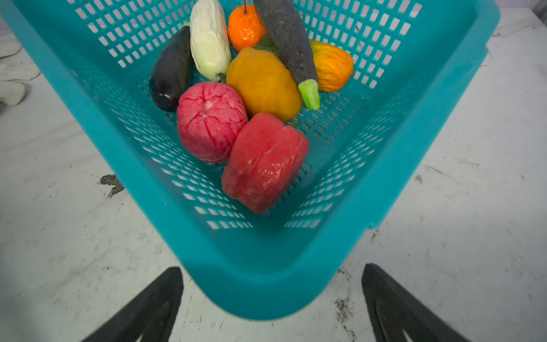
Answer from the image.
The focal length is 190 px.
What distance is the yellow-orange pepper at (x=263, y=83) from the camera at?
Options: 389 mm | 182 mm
182 mm
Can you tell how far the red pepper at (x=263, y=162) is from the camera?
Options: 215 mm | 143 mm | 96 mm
143 mm
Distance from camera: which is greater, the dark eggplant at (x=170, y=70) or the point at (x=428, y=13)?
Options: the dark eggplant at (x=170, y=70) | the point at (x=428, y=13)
the dark eggplant at (x=170, y=70)
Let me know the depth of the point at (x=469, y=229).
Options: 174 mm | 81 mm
174 mm
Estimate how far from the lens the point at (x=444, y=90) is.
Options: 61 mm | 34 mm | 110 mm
110 mm
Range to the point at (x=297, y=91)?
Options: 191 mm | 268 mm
191 mm
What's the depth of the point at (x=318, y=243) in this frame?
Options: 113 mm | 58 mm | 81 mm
81 mm
